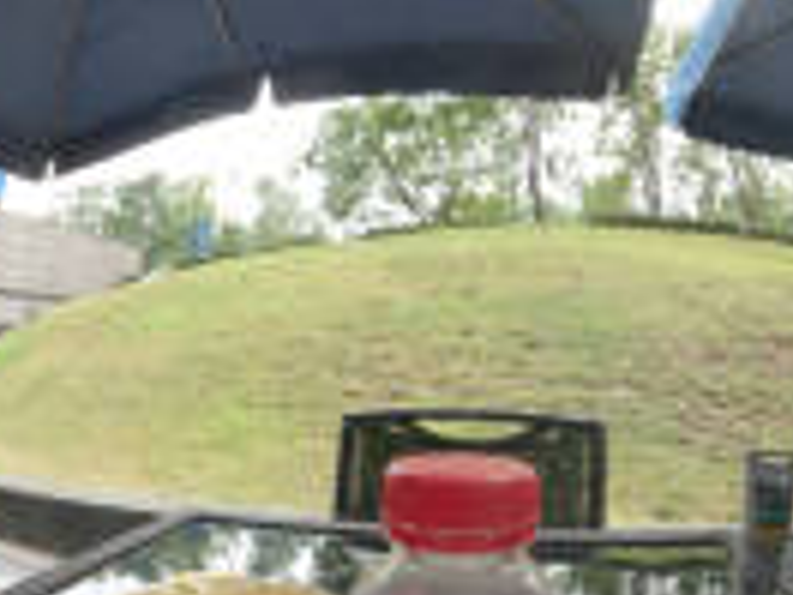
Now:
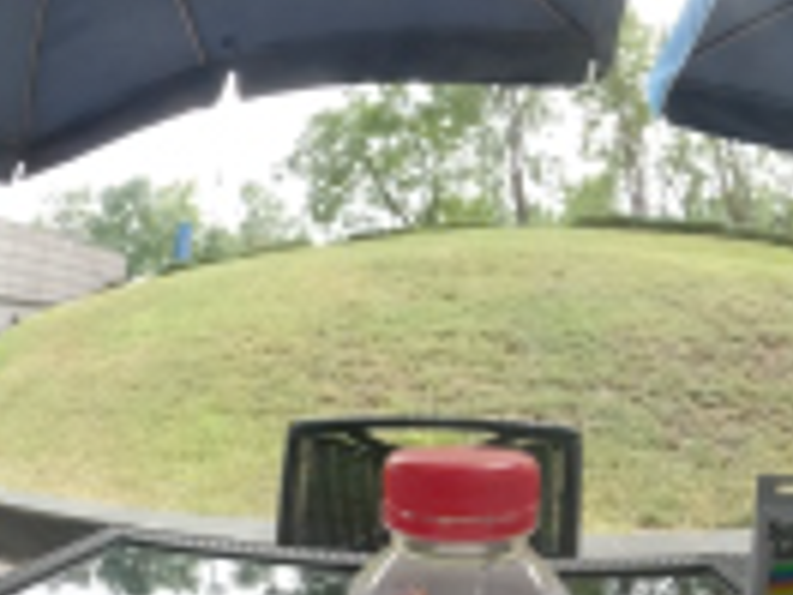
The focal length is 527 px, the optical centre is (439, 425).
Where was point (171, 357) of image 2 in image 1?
[195, 351]
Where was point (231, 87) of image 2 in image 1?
[266, 93]
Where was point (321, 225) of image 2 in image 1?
[337, 220]
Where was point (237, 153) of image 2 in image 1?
[255, 150]
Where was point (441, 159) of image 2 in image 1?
[458, 156]
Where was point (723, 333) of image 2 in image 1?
[736, 333]
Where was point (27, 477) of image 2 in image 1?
[51, 469]
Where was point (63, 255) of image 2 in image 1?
[78, 249]
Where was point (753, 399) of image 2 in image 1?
[765, 398]
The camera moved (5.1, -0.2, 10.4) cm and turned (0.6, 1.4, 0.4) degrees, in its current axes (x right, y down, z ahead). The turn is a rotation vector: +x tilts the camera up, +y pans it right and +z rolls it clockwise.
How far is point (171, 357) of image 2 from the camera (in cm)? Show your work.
In image 1: (195, 351)
Lens distortion: too large to triangulate
Estimated depth ≈ 376.2 cm
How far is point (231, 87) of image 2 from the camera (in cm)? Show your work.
In image 1: (266, 93)
Lens distortion: too large to triangulate
Estimated depth ≈ 147.9 cm
